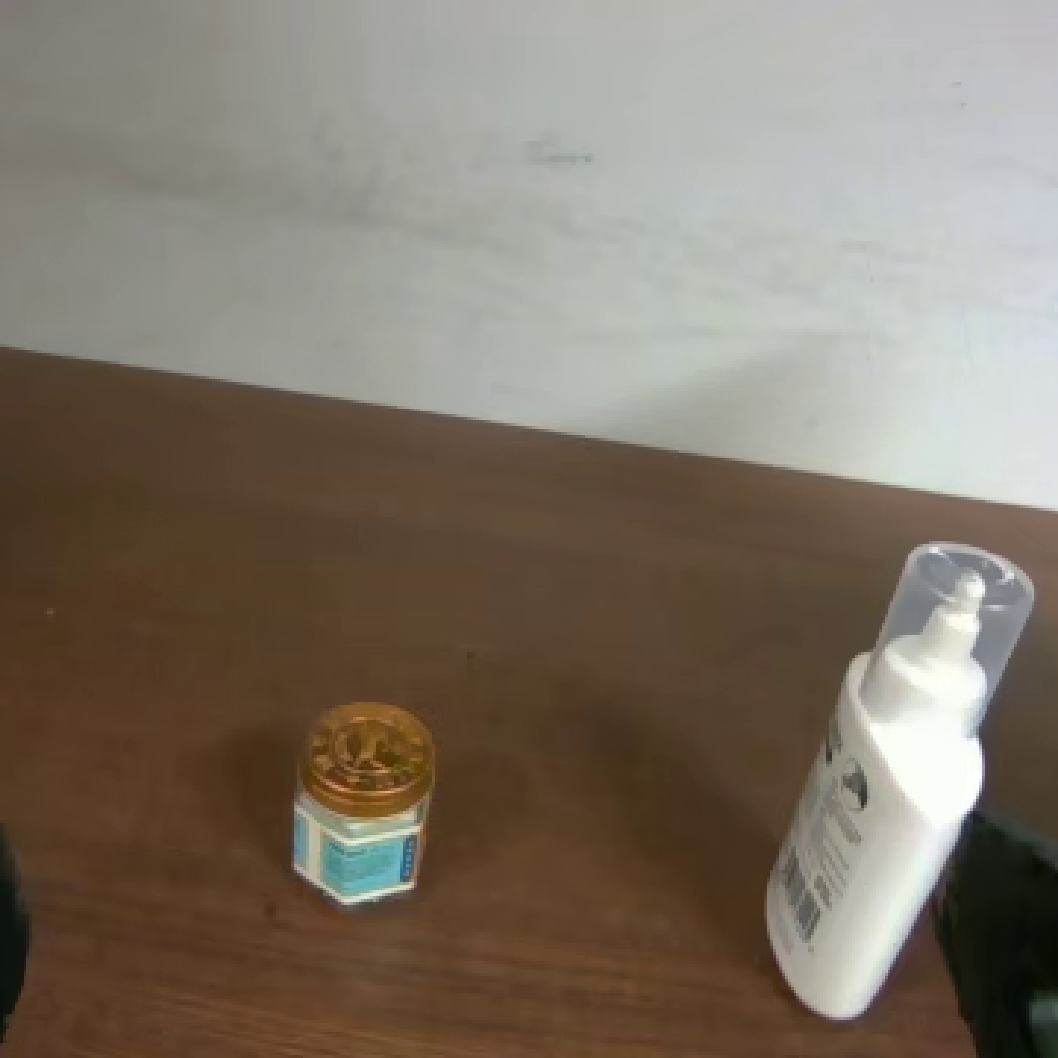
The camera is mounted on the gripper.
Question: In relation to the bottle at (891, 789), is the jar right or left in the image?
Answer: Left

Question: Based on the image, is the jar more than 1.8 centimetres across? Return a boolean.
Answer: True

